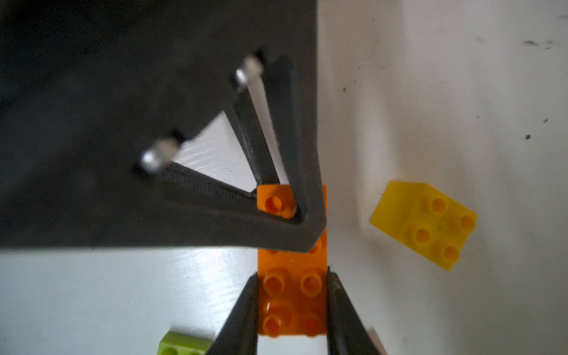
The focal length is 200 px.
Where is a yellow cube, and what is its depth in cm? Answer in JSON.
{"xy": [417, 215], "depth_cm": 10.3}
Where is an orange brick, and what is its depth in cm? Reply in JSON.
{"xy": [293, 274], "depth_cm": 8.8}
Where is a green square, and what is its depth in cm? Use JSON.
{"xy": [176, 344], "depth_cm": 13.2}
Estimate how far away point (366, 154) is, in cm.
14.3
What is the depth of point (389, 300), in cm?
14.4
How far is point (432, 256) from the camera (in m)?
0.10
